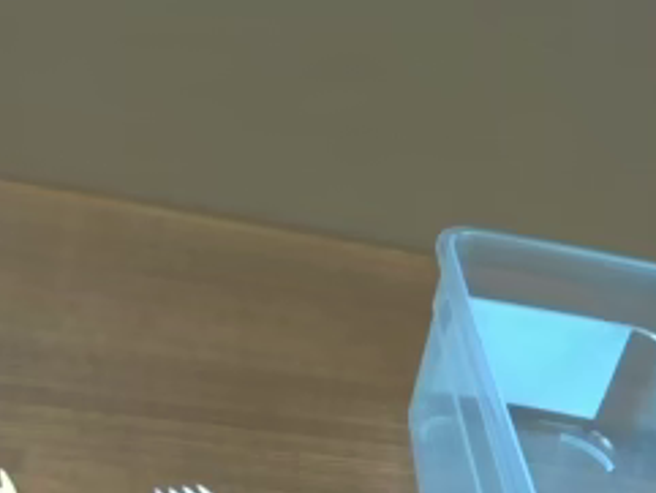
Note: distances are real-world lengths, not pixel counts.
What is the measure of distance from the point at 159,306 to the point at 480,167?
25.0cm

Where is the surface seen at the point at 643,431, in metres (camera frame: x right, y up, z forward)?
(0.164, -0.097, 0.457)

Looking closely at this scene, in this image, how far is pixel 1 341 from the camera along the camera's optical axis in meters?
0.431

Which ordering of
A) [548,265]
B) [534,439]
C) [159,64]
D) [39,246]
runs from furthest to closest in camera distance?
[159,64]
[39,246]
[534,439]
[548,265]

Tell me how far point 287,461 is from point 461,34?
0.313 m

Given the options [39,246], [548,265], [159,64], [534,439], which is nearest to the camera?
[548,265]

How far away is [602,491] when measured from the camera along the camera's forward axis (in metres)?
0.422

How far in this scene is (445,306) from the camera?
1.244ft

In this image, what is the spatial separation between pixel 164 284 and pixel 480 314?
192mm

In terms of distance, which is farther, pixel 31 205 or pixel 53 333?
pixel 31 205

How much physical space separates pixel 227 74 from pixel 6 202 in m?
0.165

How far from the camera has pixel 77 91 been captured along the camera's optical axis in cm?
58.4

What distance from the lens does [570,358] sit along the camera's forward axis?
1.461 feet

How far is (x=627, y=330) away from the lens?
17.16 inches

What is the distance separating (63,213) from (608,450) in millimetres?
364

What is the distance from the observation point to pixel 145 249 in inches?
21.92

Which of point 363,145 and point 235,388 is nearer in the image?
point 235,388

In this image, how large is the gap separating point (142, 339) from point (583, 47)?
0.337 m

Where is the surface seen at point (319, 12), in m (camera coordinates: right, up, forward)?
(-0.005, 0.145, 0.568)

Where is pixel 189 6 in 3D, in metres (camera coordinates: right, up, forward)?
(-0.087, 0.147, 0.564)

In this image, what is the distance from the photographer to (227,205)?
0.625 metres

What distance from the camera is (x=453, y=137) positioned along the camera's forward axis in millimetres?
609
